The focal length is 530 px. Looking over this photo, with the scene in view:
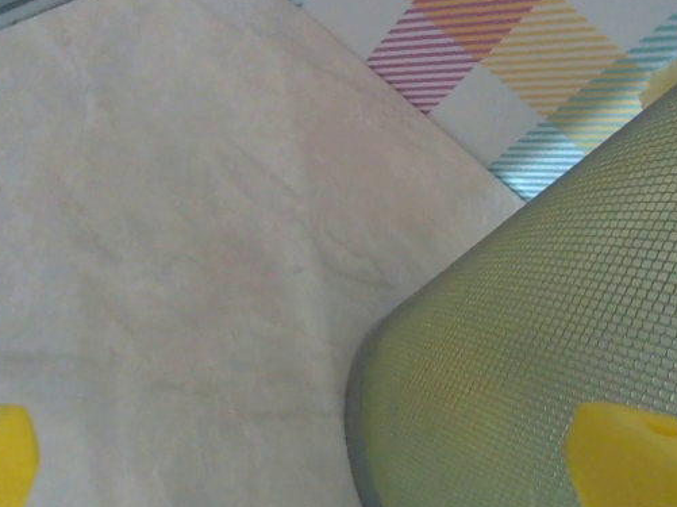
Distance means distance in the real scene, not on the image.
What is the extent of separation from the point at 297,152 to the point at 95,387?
24.3 centimetres

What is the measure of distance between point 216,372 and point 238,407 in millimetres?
23

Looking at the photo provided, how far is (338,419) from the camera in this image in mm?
327

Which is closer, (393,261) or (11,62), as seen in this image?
(11,62)

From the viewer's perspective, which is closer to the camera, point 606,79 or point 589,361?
point 589,361

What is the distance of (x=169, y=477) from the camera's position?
256mm

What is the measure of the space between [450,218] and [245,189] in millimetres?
212

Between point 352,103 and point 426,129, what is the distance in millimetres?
95

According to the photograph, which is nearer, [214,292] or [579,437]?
[579,437]

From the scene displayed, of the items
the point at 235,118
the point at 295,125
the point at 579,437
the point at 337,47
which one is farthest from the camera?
the point at 337,47

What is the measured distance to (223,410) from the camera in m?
0.289

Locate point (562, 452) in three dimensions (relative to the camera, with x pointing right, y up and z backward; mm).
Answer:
(84, -74, -208)

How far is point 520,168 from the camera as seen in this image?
583mm

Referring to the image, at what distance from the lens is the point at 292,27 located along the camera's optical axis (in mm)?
518

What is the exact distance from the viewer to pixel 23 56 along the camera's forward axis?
1.068ft

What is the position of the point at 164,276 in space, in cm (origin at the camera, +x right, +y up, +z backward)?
(-10.3, -1.4, -30.7)

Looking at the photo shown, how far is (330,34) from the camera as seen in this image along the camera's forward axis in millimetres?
551

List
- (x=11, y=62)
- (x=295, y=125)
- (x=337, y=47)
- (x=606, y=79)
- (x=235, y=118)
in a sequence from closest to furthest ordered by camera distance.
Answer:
(x=11, y=62) → (x=235, y=118) → (x=295, y=125) → (x=606, y=79) → (x=337, y=47)

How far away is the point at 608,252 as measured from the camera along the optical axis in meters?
0.210

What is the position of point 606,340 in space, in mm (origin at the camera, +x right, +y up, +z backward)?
(97, -31, -202)

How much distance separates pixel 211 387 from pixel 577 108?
0.437 metres

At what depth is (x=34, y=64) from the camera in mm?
327

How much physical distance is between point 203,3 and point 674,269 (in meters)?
0.427
